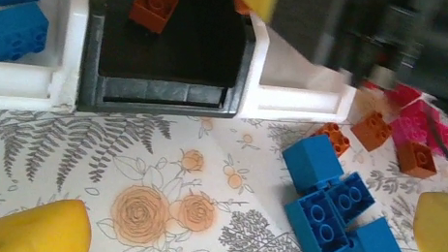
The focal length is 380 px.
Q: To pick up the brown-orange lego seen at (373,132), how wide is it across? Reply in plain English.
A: About 3.5 cm across.
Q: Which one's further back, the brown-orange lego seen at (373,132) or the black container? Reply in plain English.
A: The brown-orange lego is the more distant one.
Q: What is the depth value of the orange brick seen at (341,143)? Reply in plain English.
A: It's 35.7 cm away.
